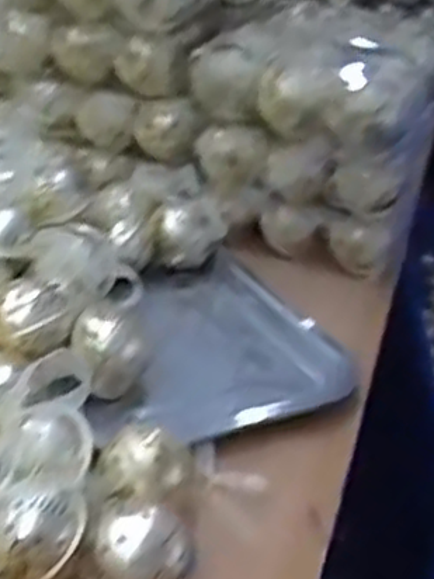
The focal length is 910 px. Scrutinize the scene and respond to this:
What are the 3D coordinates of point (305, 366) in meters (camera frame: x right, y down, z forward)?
(0.062, 0.054, 0.646)

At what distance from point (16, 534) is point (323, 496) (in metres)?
0.198

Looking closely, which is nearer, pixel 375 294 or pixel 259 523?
pixel 259 523

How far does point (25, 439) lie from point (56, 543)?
0.067 m

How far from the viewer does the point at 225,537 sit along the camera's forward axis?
0.498 m

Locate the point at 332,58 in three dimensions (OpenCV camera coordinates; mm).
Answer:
(92, -186, 770)

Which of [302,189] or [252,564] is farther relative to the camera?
[302,189]

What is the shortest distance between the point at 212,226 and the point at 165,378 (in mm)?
168

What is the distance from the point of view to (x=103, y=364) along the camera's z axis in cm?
57.2

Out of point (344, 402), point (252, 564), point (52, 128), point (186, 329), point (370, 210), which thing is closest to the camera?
point (252, 564)

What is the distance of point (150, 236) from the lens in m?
0.741

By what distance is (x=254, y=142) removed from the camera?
0.755 meters

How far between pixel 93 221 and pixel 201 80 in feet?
0.468

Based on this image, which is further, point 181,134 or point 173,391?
point 181,134

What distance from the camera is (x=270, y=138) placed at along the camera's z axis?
0.750 m

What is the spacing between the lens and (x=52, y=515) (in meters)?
0.427

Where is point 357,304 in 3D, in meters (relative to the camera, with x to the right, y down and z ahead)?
(0.120, 0.014, 0.800)

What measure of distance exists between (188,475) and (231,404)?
0.445 ft

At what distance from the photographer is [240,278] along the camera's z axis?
73.4cm

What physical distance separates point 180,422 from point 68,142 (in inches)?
13.53

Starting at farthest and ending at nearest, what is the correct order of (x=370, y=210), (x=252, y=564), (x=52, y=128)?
(x=52, y=128) → (x=370, y=210) → (x=252, y=564)

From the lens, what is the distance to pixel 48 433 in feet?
1.557

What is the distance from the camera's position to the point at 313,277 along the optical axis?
0.808 m
